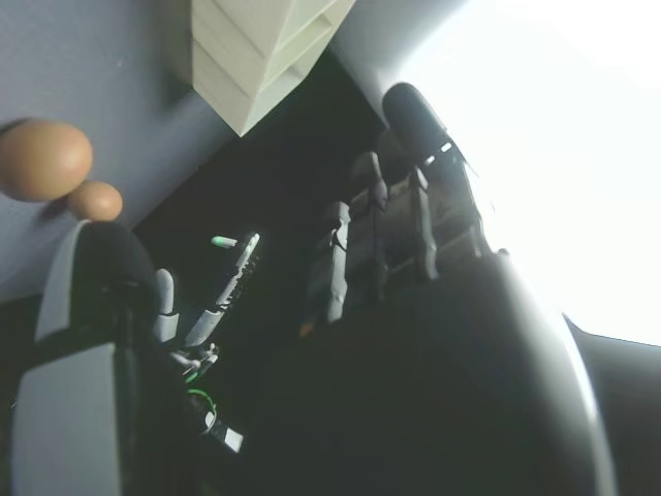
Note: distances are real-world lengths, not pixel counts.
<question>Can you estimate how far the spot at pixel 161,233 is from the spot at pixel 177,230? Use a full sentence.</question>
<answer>The distance from the spot at pixel 177,230 to the spot at pixel 161,233 is 4.1 centimeters.</answer>
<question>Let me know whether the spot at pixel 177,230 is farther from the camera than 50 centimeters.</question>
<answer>Yep.</answer>
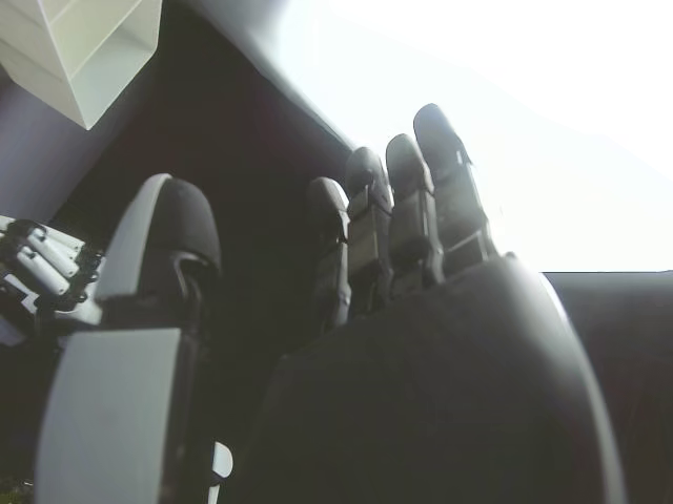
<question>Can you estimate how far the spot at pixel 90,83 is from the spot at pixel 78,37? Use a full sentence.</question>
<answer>The distance from the spot at pixel 78,37 to the spot at pixel 90,83 is 10.0 centimeters.</answer>
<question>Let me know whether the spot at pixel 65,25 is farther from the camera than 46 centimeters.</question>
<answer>Nope.</answer>
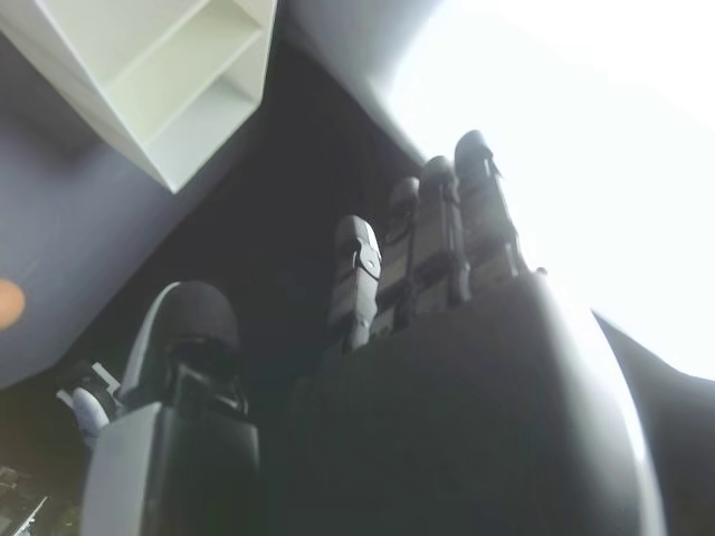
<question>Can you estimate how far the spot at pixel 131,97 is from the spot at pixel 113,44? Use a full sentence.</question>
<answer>The distance from the spot at pixel 113,44 to the spot at pixel 131,97 is 7.7 centimeters.</answer>
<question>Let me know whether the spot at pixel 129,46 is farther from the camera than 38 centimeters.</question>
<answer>Nope.</answer>
